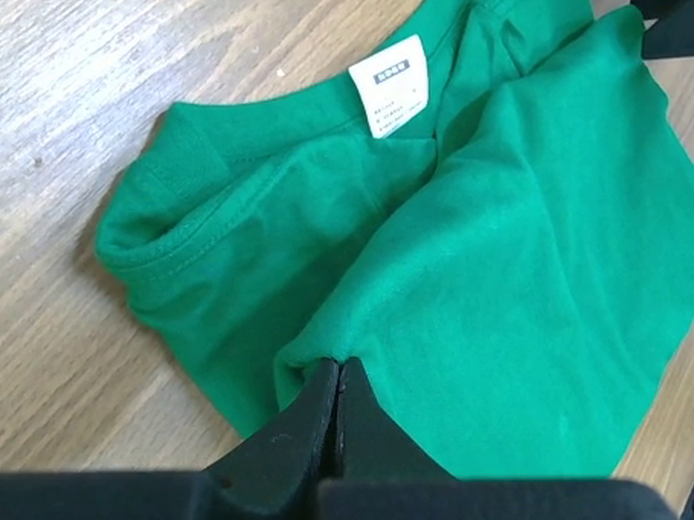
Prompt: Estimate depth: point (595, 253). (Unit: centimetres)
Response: 27.7 cm

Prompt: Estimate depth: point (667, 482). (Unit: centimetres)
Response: 37.3 cm

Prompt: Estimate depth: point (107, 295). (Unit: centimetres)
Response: 17.7 cm

